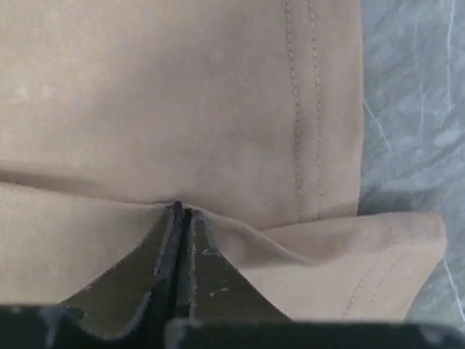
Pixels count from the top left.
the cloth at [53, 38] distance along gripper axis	20 mm.
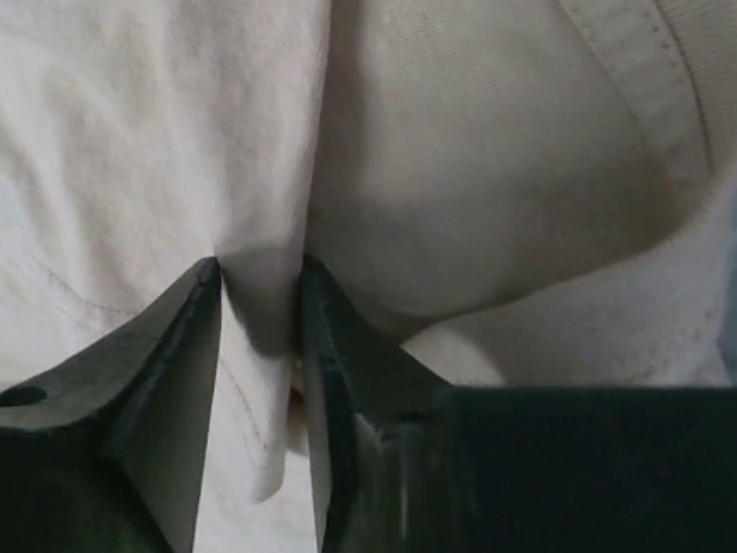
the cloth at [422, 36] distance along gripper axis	14 mm.
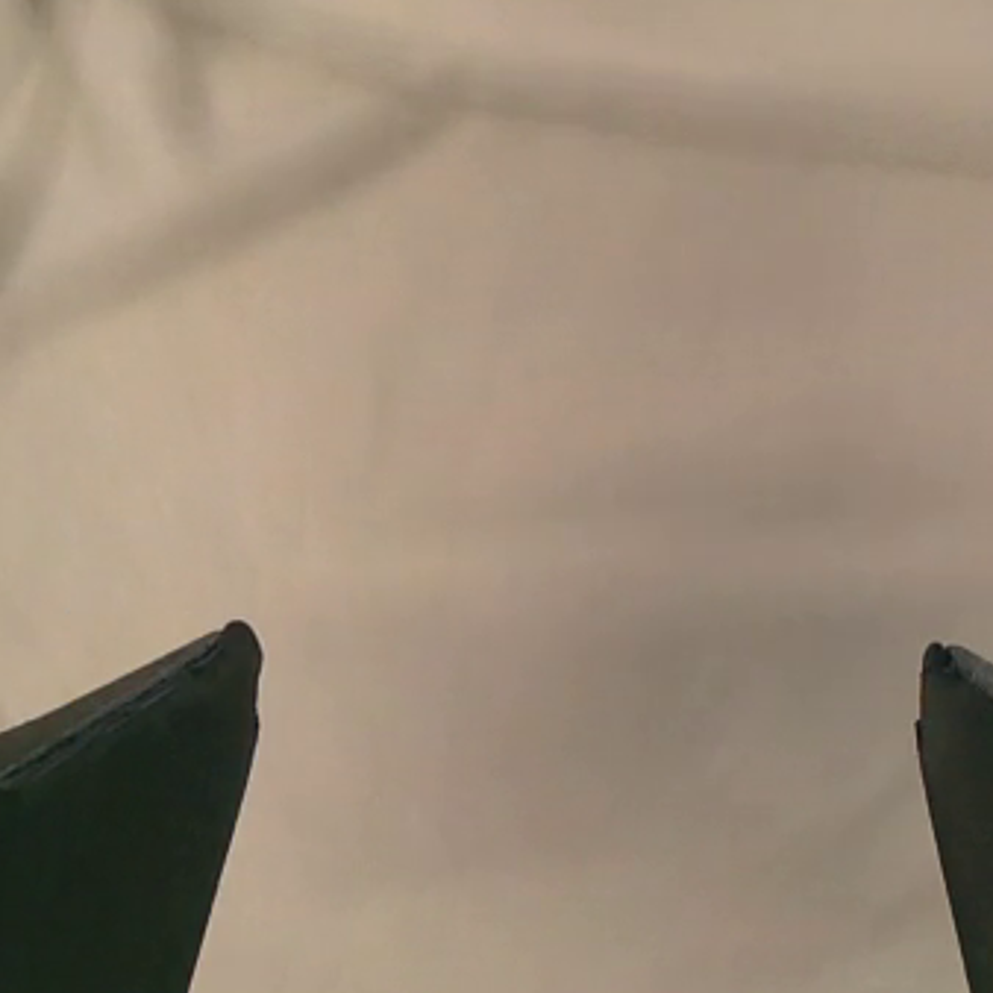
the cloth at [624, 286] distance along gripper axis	156 mm.
